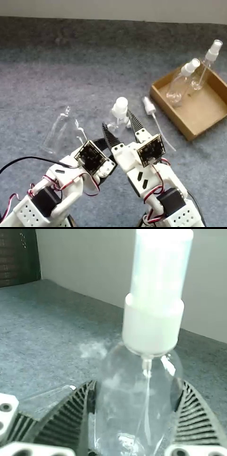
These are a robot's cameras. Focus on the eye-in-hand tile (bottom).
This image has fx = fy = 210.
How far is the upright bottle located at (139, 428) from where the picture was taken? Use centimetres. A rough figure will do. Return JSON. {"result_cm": 10}
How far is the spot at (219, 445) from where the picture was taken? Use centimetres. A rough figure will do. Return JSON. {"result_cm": 7}
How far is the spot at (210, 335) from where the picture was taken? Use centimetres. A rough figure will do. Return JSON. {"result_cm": 47}
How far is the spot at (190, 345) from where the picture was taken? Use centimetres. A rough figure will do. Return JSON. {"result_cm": 42}
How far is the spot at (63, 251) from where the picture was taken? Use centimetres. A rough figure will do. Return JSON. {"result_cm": 65}
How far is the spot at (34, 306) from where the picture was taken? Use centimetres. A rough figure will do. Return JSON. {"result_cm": 53}
